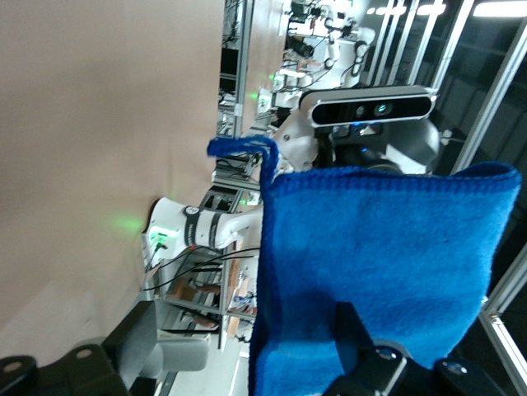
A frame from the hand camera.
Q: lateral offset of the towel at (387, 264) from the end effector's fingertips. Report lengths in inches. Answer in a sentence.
The left/right gap between the gripper fingers and the towel at (387, 264) measures 2.6in to the right.
